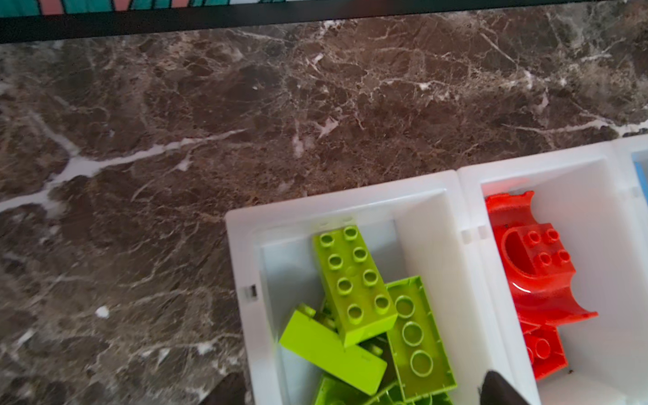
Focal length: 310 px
- Tell me the distance between the camera and the point at (549, 333). Answer in a sentence.
- The depth is 20.6 centimetres.
- Please report the distance between the lens and the green legos near (358, 299). Tell me briefly. It may not be in the frame, in which case answer "skip".
- Approximately 17.3 centimetres.
- Compute the depth of the point at (580, 208) in camera coordinates. Tell me briefly.
- 19.9 centimetres, roughly.
- black frame rail visible?
- yes
